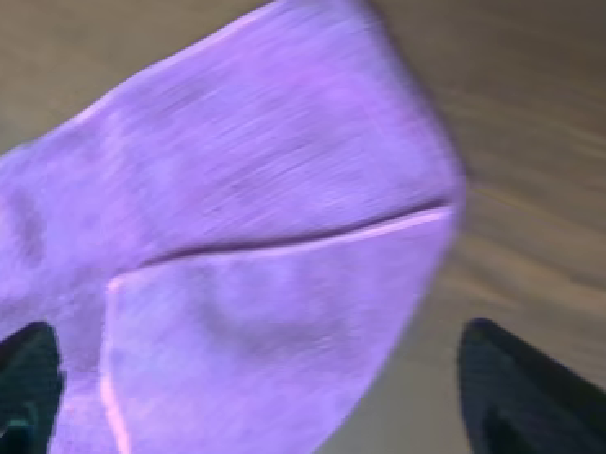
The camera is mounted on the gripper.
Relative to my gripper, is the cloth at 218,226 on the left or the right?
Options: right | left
left
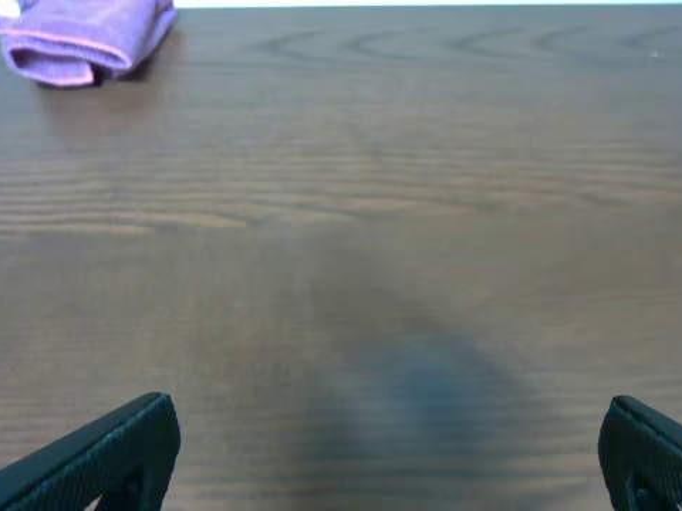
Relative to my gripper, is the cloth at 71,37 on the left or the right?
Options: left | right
left
